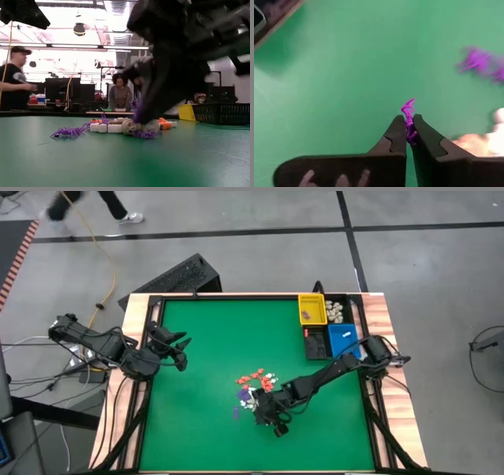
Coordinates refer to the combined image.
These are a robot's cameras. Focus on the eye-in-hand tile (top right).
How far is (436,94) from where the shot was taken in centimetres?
13.7

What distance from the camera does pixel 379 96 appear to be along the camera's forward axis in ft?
0.464

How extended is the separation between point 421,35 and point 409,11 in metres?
0.031

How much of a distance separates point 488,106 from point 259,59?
0.206 m

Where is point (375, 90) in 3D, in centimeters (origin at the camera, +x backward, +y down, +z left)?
(-14.4, -0.2, 0.3)

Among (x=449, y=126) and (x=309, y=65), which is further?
(x=309, y=65)

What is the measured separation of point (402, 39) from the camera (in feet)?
0.517

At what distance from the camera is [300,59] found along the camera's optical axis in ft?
0.532

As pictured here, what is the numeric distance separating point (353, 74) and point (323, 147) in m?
0.064

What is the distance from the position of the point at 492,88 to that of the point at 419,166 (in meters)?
0.101

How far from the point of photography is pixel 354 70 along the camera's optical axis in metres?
0.152

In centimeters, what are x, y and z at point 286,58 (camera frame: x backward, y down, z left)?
(-16.5, -3.3, 8.5)

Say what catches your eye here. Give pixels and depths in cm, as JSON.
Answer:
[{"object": "purple trinket", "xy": [408, 120], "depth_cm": 9.6}]

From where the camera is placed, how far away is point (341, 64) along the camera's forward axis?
0.156m

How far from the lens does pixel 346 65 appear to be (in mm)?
155

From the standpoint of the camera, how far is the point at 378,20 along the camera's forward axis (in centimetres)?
16.8

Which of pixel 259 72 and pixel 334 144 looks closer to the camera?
pixel 334 144
